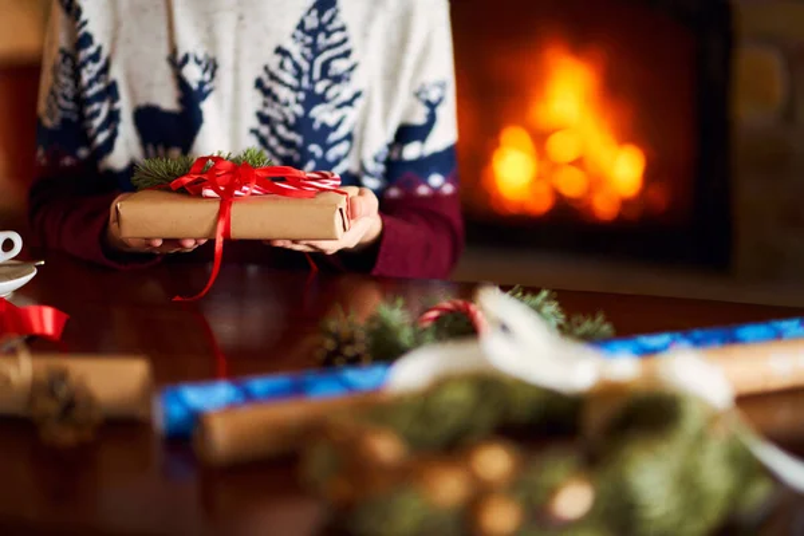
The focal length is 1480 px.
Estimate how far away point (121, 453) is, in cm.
109.0
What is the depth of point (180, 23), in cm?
207.2
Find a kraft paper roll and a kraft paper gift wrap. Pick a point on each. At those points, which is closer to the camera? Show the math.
Kraft paper roll: at (267, 428), depth ≈ 106.0 cm
Kraft paper gift wrap: at (243, 216), depth ≈ 155.3 cm
Compare the depths: 106.0 < 155.3
Closer: kraft paper roll
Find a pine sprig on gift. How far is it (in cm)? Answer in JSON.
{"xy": [184, 165], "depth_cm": 160.6}
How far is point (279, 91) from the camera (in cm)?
208.7
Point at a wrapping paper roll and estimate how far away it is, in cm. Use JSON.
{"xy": [256, 390], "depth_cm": 112.1}
